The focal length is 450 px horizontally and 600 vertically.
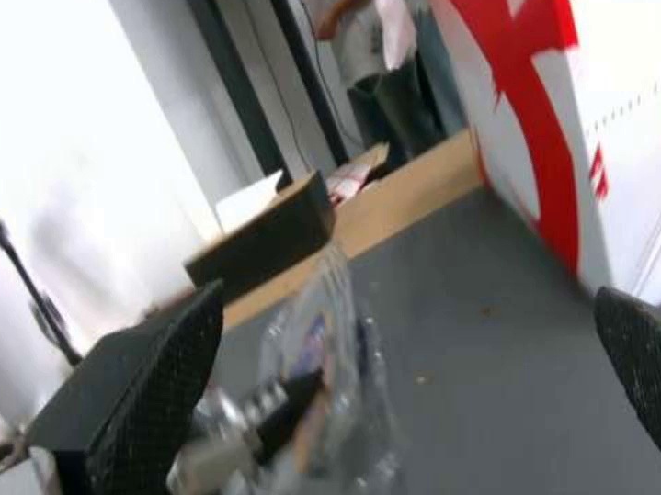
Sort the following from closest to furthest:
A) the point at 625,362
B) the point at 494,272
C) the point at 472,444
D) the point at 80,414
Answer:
the point at 80,414, the point at 625,362, the point at 472,444, the point at 494,272

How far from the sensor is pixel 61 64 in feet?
2.768

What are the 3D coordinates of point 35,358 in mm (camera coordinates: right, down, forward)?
(-668, 192, 1058)

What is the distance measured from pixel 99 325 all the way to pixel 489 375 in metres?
0.942

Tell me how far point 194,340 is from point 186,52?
926 millimetres

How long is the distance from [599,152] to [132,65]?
796 millimetres

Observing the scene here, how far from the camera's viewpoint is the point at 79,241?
94.8 cm

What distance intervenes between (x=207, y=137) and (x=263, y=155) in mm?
116

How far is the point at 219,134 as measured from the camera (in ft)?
3.170

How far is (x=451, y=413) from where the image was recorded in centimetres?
27.9

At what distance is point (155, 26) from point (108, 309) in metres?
0.453

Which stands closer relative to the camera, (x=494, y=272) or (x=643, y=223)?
(x=643, y=223)

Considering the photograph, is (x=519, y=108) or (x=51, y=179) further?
(x=51, y=179)

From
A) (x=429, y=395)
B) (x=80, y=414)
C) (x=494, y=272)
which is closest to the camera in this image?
(x=80, y=414)

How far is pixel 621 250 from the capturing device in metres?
0.241

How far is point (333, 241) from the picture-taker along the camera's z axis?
0.694m

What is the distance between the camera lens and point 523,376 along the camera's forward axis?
26.9 centimetres

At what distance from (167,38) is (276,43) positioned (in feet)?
1.436

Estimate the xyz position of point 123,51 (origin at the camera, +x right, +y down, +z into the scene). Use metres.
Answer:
(-0.358, -0.255, 0.819)

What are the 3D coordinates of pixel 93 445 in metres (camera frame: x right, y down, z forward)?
(-0.037, 0.023, 0.071)

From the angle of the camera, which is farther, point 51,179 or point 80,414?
point 51,179

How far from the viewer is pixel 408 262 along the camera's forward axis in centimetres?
48.5

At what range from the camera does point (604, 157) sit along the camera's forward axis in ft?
0.753
